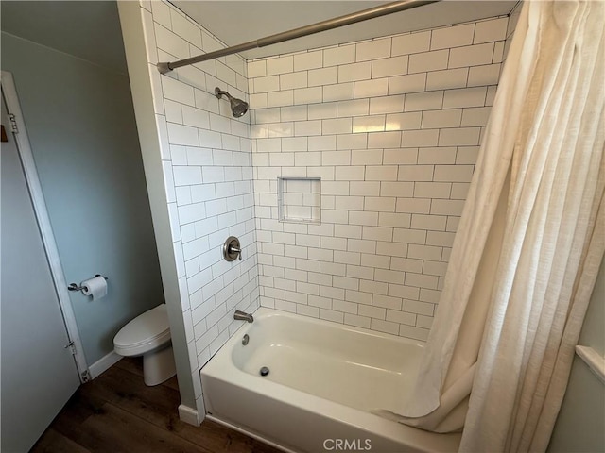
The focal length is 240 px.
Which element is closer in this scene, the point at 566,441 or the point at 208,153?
the point at 566,441

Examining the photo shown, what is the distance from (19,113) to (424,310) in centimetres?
265

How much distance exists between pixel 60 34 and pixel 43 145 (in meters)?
0.62

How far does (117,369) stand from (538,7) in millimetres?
2988

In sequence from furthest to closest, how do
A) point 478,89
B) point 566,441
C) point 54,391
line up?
point 54,391, point 478,89, point 566,441

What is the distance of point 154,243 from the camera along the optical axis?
2213mm

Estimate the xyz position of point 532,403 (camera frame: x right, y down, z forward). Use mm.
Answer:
(818, 630, 846)

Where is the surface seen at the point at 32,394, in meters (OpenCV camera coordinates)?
(-1.50, 0.93, 1.32)

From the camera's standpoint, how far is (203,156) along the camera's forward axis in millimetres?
1301

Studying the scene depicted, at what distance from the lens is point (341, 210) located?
1621mm

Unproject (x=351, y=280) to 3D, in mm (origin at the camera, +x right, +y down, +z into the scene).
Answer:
(351, 392, 1717)

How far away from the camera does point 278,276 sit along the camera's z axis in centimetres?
192

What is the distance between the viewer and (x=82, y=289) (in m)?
1.60

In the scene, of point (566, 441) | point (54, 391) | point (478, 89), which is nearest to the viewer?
point (566, 441)

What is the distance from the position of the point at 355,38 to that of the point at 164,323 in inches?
89.1

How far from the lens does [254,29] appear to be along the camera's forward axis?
1.29m

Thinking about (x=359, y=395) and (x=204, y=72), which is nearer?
(x=204, y=72)

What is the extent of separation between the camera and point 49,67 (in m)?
1.41

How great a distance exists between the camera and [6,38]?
121 cm

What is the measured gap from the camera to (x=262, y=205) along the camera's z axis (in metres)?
1.82

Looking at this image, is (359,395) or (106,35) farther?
(359,395)

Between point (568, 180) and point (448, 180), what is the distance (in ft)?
2.30

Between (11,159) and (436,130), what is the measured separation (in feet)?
7.61
